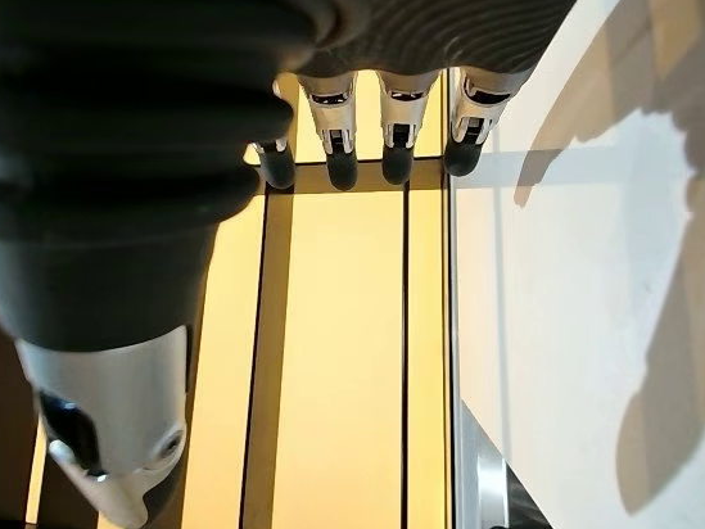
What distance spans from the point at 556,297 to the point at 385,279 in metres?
0.497

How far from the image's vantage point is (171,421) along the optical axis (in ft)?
0.238

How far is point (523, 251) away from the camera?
0.920 ft

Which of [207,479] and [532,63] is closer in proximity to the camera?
[532,63]

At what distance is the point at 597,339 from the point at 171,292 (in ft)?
0.544

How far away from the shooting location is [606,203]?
0.539 feet

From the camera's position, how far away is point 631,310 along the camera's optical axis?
14.2cm

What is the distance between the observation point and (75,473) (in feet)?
0.224

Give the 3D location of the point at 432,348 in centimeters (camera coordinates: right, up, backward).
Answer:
(13.2, -14.0, -66.9)

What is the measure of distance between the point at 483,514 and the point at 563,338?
0.400 meters

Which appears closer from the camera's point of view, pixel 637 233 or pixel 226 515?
pixel 637 233

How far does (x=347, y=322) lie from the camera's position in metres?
0.703

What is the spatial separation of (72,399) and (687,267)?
148 mm

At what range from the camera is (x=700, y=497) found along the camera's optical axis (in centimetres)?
10.2

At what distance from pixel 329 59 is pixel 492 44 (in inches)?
1.30

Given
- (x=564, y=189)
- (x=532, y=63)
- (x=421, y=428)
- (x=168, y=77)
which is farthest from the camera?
(x=421, y=428)

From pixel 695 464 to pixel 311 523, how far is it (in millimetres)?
664

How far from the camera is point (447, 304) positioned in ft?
2.212

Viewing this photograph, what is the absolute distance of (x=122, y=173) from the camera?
5.1 cm

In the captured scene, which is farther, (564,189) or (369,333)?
(369,333)

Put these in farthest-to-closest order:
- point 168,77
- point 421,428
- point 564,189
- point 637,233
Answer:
1. point 421,428
2. point 564,189
3. point 637,233
4. point 168,77

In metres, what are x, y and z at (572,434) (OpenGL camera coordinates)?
(0.101, -0.079, -0.186)

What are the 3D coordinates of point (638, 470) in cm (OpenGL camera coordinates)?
(9.3, -6.7, -13.1)
